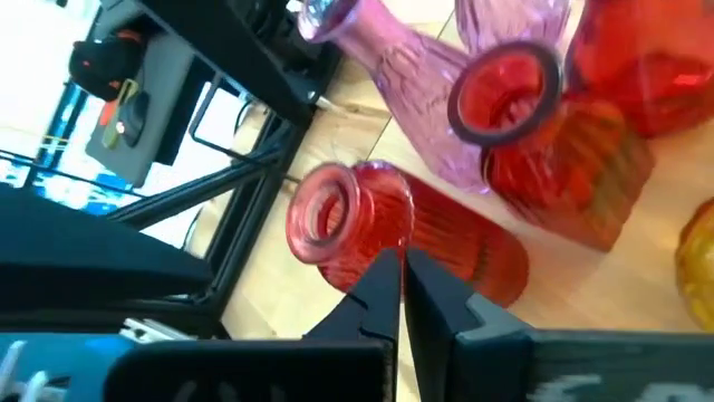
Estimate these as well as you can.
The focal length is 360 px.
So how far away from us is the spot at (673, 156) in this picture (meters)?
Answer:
Its depth is about 0.186 meters.
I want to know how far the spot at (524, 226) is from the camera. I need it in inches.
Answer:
The depth is 8.8 inches.
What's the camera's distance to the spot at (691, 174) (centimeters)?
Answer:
Looks like 18.0 centimeters.
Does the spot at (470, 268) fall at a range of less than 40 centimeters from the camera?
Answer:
yes
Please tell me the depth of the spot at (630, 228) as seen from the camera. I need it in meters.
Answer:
It's 0.190 meters away.
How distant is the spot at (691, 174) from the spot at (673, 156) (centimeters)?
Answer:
Best guess: 1.2 centimeters.
